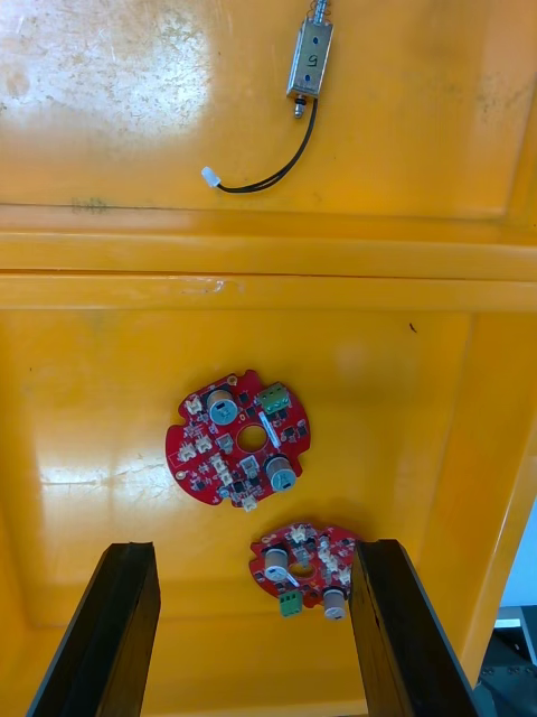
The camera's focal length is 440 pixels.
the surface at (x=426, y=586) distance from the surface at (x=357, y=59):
35 centimetres.
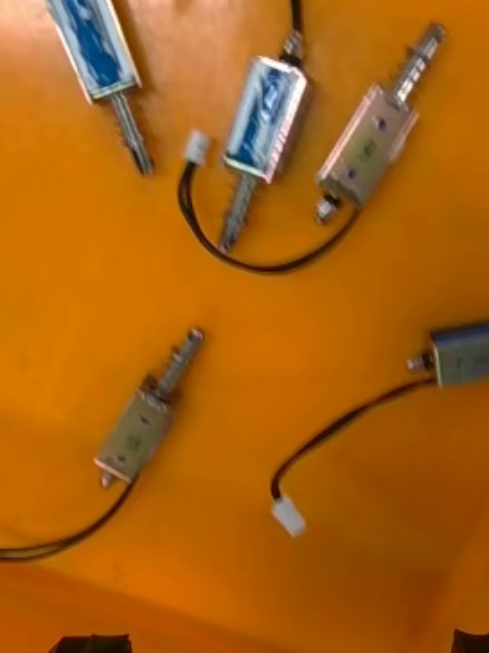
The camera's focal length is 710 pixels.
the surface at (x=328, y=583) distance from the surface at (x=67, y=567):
9 centimetres.
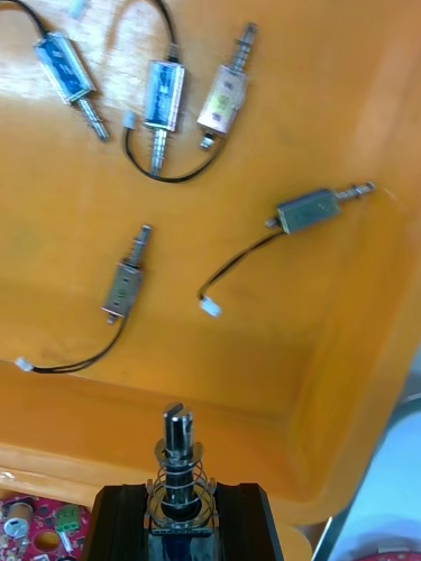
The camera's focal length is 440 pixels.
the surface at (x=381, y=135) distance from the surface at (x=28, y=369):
23 centimetres.
